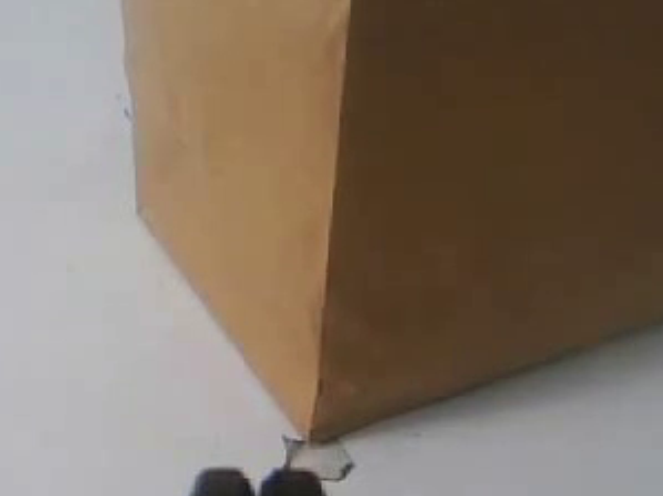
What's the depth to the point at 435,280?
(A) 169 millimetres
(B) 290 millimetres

B

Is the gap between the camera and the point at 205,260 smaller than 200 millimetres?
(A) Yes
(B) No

B

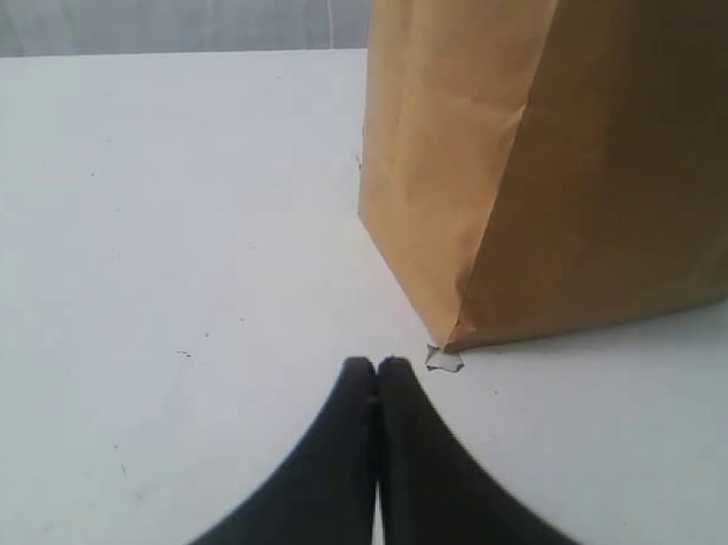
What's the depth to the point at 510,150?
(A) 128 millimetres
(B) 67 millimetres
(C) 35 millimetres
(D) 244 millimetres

D

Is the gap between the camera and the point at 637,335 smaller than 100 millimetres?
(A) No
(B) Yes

A

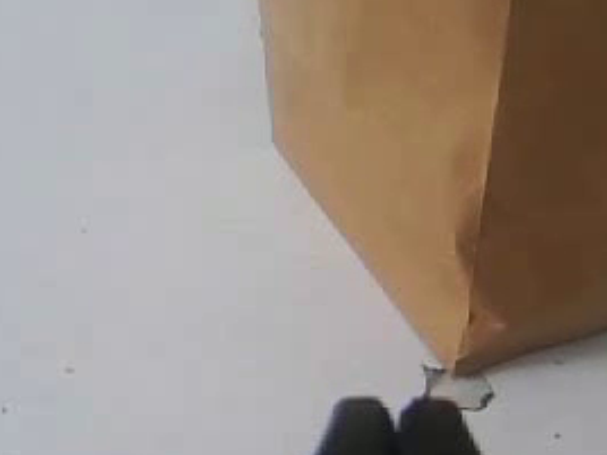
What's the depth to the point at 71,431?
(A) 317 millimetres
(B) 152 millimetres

A

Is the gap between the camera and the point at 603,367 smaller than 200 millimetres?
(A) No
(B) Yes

A

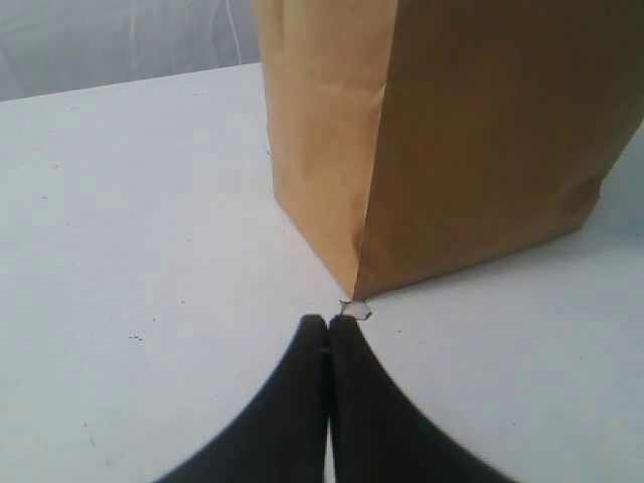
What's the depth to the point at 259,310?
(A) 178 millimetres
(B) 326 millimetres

B

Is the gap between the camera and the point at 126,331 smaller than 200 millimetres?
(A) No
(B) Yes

A

